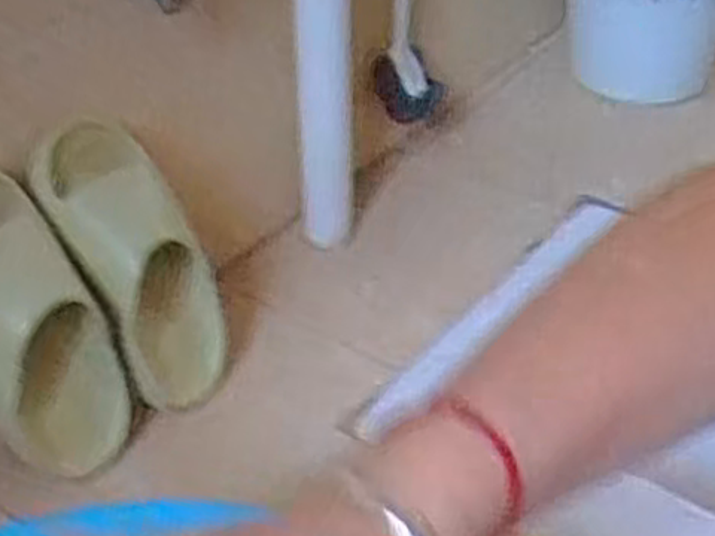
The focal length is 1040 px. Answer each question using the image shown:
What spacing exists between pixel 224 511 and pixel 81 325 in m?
0.244

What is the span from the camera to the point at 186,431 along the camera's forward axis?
799 mm

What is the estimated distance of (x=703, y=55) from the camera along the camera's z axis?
1238mm

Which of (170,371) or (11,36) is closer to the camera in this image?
(11,36)

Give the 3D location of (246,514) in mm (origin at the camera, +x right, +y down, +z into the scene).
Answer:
(-55, 122, 522)

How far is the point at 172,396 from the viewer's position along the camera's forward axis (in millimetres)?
811

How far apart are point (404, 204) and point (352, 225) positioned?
2.45 inches

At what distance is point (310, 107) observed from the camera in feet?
3.217

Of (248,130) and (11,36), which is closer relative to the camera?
(11,36)

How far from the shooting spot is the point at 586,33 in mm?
1117

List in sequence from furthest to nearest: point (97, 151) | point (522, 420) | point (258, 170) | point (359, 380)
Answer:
point (258, 170)
point (359, 380)
point (97, 151)
point (522, 420)

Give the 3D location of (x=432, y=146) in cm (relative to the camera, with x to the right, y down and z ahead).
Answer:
(8.3, -13.5, 114.2)

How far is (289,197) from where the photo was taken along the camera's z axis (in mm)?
1056

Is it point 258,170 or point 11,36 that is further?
point 258,170

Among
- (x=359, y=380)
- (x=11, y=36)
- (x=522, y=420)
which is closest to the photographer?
(x=522, y=420)

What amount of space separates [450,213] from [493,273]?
0.101 m

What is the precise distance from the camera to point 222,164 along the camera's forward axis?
0.984 meters

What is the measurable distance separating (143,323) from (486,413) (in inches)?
21.45

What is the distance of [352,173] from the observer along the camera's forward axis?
1084 millimetres

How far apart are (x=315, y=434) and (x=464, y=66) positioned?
0.639 m

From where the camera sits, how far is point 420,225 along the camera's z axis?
1150 mm

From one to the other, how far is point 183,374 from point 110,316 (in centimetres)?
8.7

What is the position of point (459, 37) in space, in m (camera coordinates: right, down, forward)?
(0.122, -0.275, 1.224)
